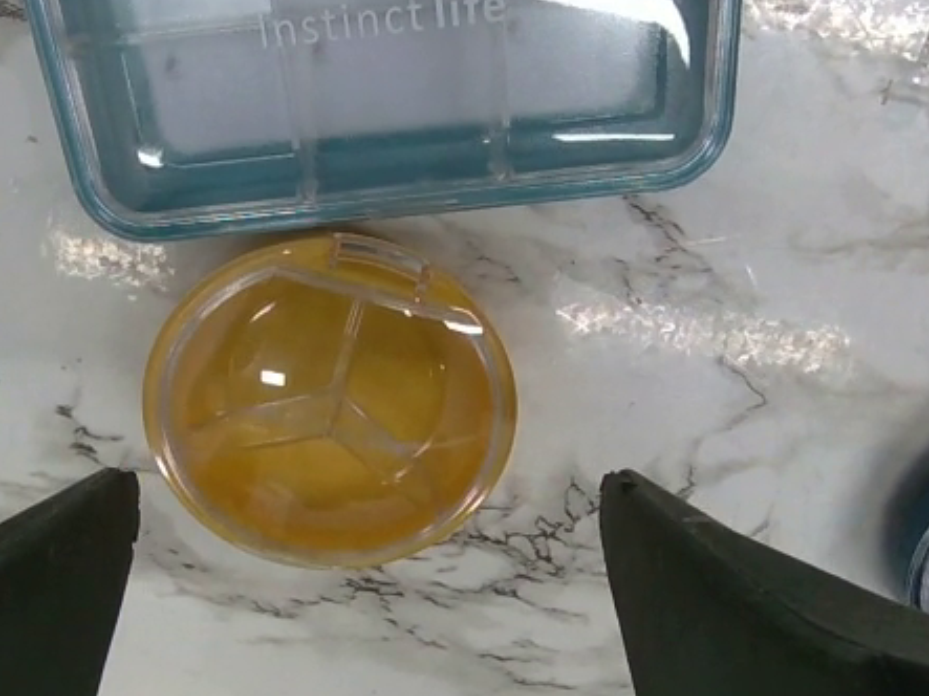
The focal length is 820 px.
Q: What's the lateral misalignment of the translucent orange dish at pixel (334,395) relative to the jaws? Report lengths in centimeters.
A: 0.8 left
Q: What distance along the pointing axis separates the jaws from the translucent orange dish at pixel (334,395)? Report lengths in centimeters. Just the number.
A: 2.8
